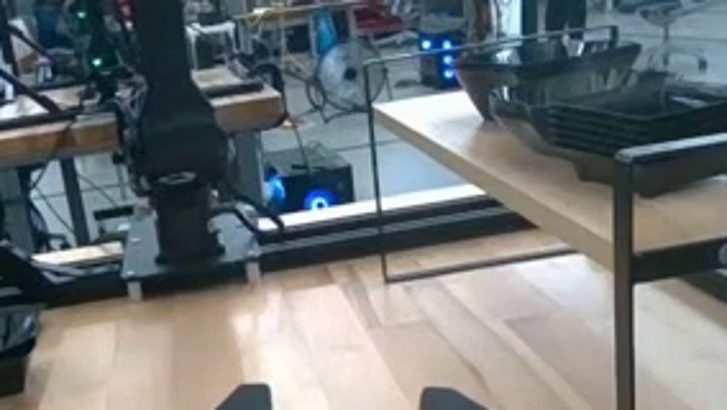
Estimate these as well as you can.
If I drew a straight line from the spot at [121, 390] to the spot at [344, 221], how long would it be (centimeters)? 34.0
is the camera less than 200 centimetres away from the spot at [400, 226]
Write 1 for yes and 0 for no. 1
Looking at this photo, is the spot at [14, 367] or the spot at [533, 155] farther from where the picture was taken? spot at [14, 367]
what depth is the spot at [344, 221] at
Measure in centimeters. 84.2
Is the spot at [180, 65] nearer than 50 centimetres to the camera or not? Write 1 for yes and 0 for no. 0
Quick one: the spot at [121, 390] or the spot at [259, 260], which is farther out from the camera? spot at [259, 260]
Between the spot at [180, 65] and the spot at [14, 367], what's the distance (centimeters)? 27.8
